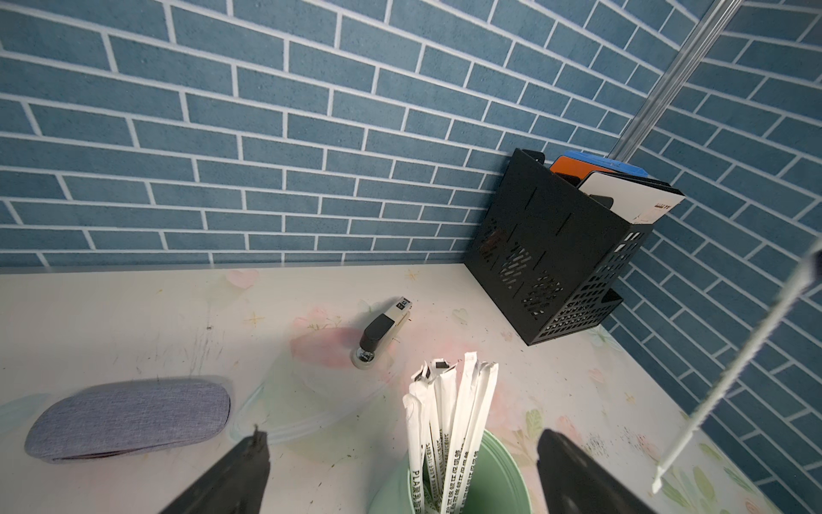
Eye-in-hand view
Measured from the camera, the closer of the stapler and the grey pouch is the grey pouch.
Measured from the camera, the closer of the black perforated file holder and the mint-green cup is the mint-green cup.
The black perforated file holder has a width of 33.8 centimeters.
